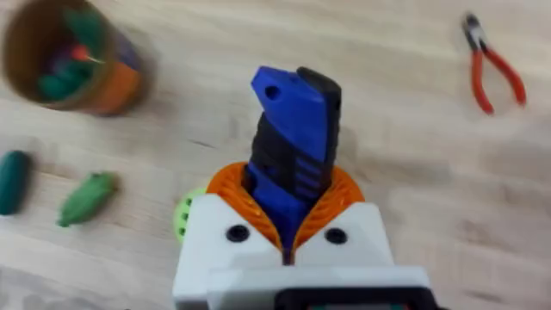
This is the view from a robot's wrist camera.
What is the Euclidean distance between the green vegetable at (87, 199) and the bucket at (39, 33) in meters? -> 0.223 m.
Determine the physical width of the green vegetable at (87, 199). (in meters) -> 0.039 m.
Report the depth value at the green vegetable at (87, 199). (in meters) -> 0.415 m.
